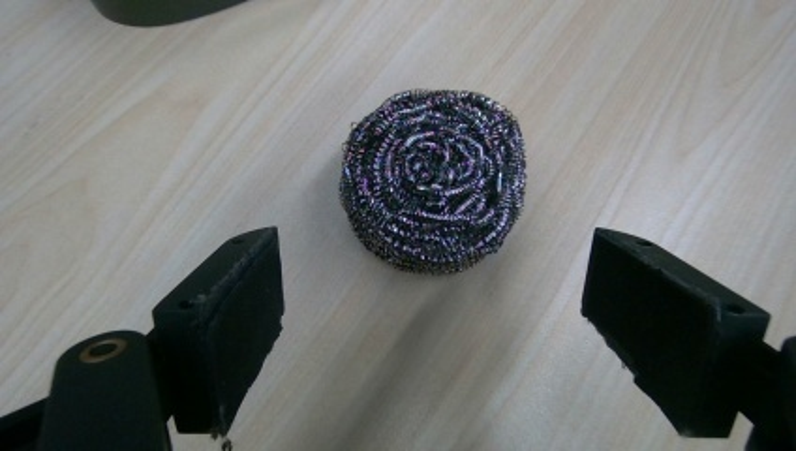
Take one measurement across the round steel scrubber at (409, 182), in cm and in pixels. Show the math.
Real size ≈ 5.4 cm
Edge pixels: (340, 182), (524, 182)
Size in pixels = 524 − 340 = 184 px
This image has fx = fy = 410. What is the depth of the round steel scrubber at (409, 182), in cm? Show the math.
Depth = focal length × real size ÷ size in pixels = 410 × 5.4 ÷ 184 = 12.0 cm
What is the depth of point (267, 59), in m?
0.170
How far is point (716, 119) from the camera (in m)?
0.165
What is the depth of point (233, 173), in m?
0.157
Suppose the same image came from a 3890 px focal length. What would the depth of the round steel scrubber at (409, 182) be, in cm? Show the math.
Depth = focal length × real size ÷ size in pixels = 3890 × 5.4 ÷ 184 = 114.2 cm
